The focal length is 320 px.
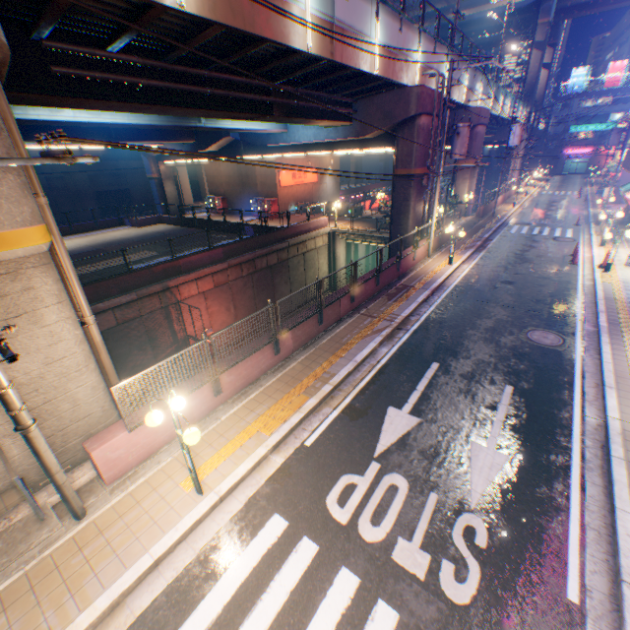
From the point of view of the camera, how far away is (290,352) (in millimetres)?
10734

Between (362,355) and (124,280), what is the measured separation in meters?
13.0

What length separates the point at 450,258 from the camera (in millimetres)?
18312

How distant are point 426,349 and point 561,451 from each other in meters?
4.65

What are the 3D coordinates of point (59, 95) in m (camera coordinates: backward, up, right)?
(-8.75, 6.08, -7.10)

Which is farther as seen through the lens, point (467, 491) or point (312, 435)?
point (312, 435)

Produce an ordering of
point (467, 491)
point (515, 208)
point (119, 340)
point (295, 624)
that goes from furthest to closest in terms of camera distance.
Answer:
1. point (515, 208)
2. point (119, 340)
3. point (467, 491)
4. point (295, 624)

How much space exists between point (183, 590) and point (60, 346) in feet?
17.1

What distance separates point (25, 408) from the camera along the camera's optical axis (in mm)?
4934

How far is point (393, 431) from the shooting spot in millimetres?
7883

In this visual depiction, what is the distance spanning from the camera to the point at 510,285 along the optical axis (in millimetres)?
15867

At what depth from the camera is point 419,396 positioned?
29.5 ft

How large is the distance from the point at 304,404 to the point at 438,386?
4.02 m

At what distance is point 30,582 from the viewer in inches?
203

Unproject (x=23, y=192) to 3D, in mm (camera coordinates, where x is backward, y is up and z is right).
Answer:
(-5637, 2193, -5223)

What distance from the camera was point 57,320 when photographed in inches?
255

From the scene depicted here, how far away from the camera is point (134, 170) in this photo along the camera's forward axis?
146 feet

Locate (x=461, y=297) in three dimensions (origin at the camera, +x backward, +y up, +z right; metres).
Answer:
(-14.87, 0.81, 6.90)

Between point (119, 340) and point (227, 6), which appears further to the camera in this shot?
point (119, 340)

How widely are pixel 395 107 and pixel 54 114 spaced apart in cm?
1649

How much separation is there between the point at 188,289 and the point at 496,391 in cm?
1655

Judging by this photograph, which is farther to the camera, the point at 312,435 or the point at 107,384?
the point at 107,384

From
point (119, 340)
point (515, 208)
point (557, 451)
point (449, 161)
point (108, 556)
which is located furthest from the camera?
point (449, 161)
